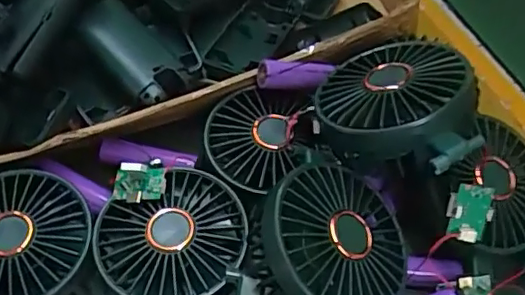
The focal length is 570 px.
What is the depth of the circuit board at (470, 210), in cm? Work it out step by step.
Edge pixels: (470, 184), (470, 243)
Actual size ≈ 3.2 cm
Size in the image = 243 - 184 = 59 px
Depth = focal length × actual size / size in the image = 570 × 3.2 / 59 = 30.9 cm
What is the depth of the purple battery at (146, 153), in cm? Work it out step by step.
Edge pixels: (99, 152), (197, 156)
Actual size ≈ 6.7 cm
Size in the image = √((197 - 99)² + (156 - 152)²) = 98 px
Depth = focal length × actual size / size in the image = 570 × 6.7 / 98 = 39.0 cm
